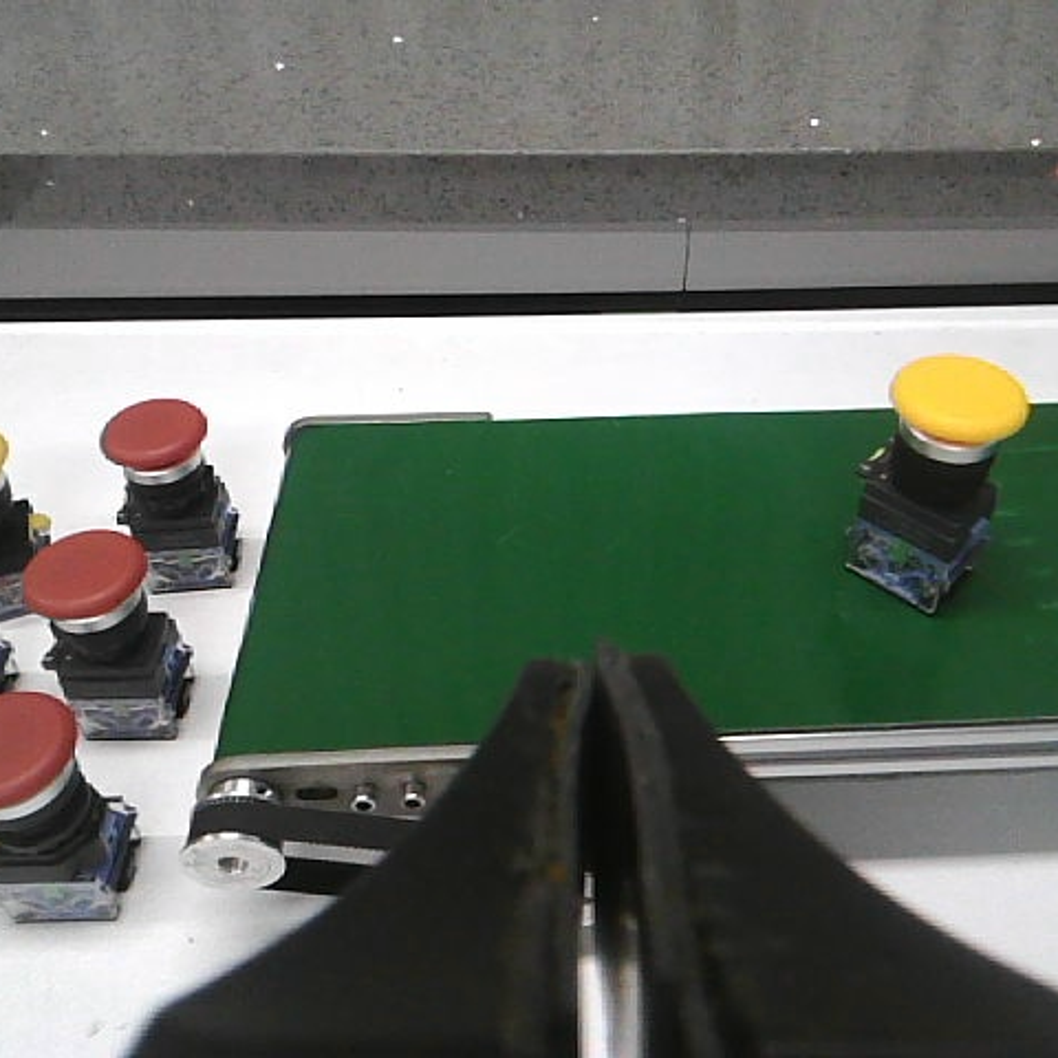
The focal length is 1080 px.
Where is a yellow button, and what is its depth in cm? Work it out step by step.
Location: (959, 397)
Endpoints: (893, 400), (1028, 400)
Span in the image = 1028 − 893 = 135 px
True span ≈ 3.7 cm
Distance = focal length × true span ÷ span in the image = 1080 × 3.7 ÷ 135 = 29.6 cm
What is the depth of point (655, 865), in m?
0.076
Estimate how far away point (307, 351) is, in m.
0.573
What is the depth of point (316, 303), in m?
0.602
